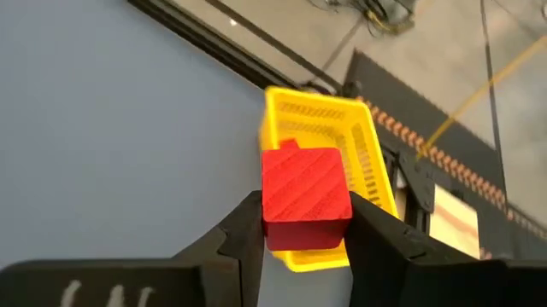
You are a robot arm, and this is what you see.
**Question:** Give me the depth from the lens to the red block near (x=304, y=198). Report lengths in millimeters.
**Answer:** 93 millimeters.

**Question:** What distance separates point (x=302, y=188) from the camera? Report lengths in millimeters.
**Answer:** 94 millimeters.

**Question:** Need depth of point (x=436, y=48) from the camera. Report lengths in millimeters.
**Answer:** 2283 millimeters.

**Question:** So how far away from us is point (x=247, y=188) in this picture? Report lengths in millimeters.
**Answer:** 266 millimeters.

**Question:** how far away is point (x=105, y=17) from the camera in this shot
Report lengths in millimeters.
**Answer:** 274 millimeters.

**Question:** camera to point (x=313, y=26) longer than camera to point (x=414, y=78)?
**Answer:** No.

